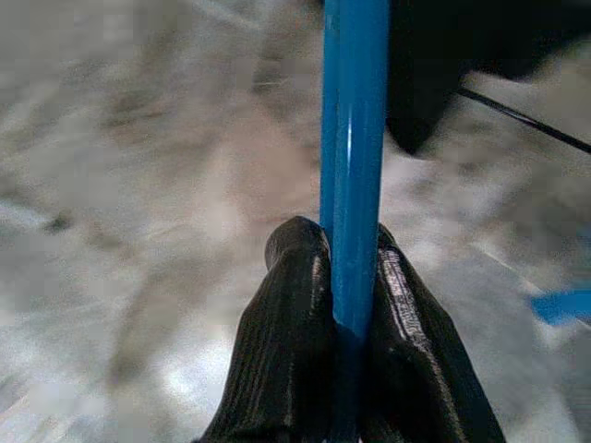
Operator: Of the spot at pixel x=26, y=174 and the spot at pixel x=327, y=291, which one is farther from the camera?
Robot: spot at pixel x=26, y=174
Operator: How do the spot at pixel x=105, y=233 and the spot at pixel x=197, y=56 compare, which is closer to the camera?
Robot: spot at pixel x=105, y=233
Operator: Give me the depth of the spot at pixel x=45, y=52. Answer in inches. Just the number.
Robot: 39.2
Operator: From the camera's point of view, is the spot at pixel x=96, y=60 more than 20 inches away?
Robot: yes
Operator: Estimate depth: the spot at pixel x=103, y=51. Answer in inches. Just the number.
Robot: 39.4
